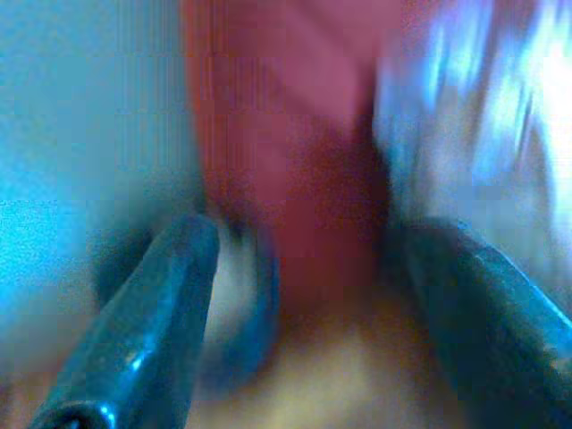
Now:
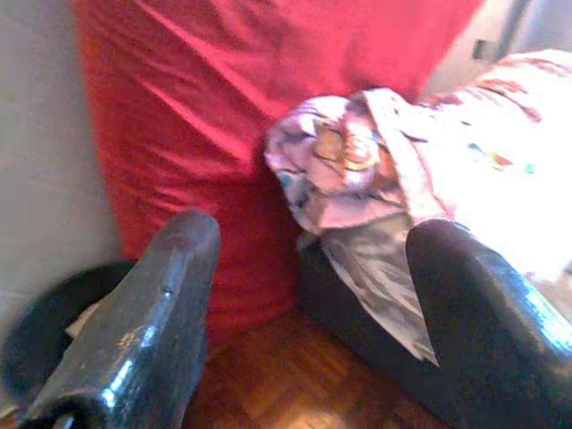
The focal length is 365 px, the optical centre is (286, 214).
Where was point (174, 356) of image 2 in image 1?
on the gripper
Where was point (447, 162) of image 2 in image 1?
out of view
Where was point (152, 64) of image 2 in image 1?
out of view
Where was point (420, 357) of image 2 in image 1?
hidden
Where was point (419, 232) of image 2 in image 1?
on the gripper
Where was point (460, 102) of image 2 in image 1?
out of view
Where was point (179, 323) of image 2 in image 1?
on the gripper
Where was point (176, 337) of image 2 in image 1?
on the gripper
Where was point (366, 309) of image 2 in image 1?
hidden
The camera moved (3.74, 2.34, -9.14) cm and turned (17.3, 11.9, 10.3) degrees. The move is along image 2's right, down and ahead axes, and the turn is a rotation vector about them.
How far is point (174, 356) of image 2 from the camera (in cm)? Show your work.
Match in image 1: it moves with the camera, so can't triangulate
Depth ≈ 6.5 cm
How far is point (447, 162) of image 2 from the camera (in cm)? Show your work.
Match in image 1: out of view, so can't triangulate
Depth ≈ 63.8 cm
